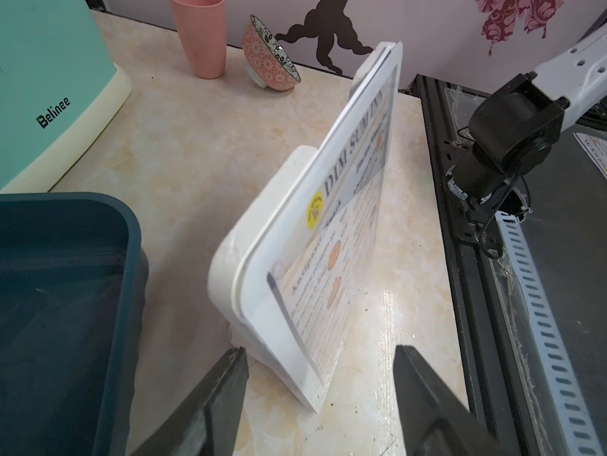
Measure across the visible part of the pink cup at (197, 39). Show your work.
Actual size ≈ 6.9 cm
Endpoints: (180, 39), (226, 39)
Apparent size = 226 − 180 = 46 px
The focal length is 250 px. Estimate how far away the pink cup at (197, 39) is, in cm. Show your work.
Depth = focal length × actual size / apparent size = 250 × 6.9 / 46 = 37.5 cm
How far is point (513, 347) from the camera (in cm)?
28.7
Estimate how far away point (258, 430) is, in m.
0.212
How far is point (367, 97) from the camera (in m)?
0.120
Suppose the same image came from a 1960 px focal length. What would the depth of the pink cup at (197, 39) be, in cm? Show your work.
Depth = focal length × actual size / apparent size = 1960 × 6.9 / 46 = 294.0 cm
